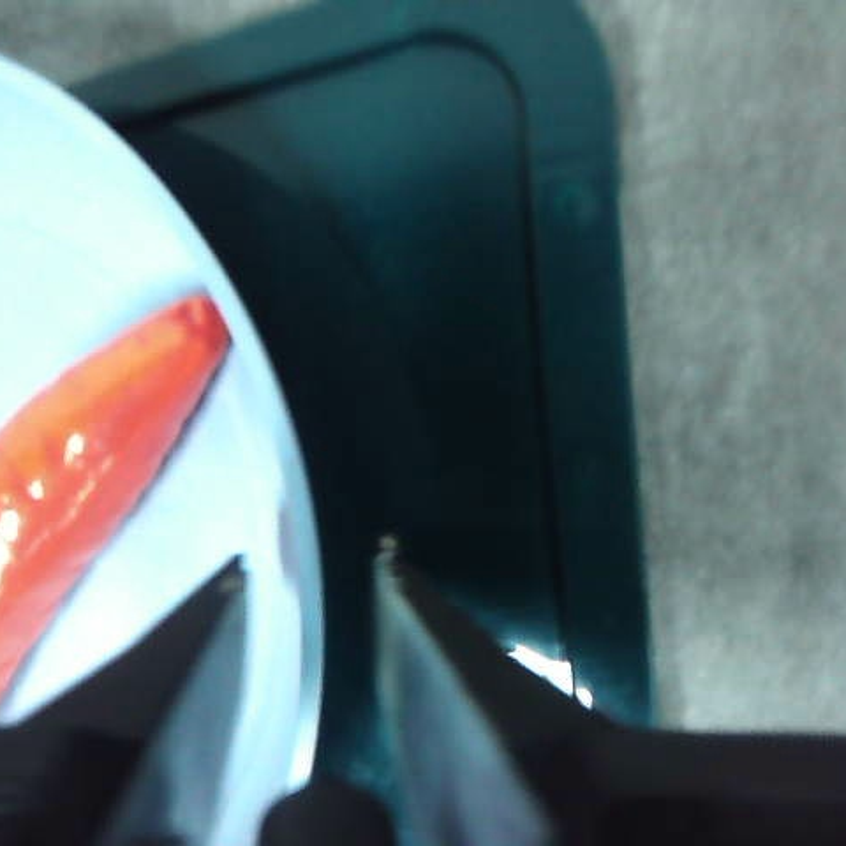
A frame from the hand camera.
> Which side should I shove the carrot from, right or left, so it slides out of the frame across the closer side edge?
[A] left
[B] right
B
> To set a sponge in the same half of the image as the carrot, should the robot put it in the right or left half?
[A] right
[B] left
B
